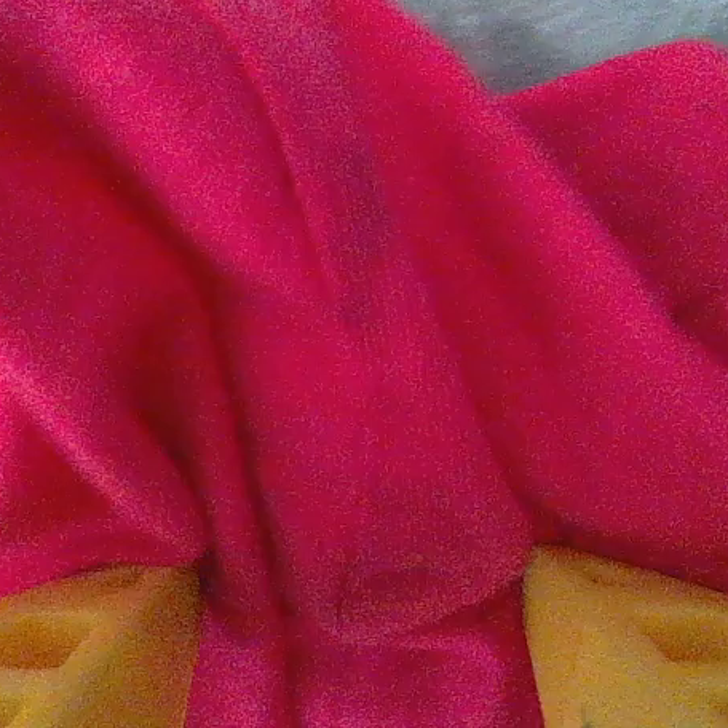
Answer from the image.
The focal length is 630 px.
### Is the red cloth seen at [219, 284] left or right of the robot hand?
left

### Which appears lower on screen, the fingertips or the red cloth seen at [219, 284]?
the fingertips

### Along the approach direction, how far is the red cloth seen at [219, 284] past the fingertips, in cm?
0.6 cm

